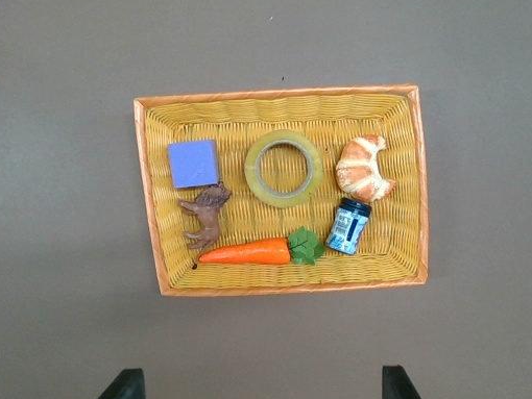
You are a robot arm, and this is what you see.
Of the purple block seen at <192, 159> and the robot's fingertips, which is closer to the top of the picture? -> The purple block seen at <192, 159>.
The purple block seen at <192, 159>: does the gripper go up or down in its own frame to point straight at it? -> Up.
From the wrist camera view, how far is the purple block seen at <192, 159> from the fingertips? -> 43.5 cm.
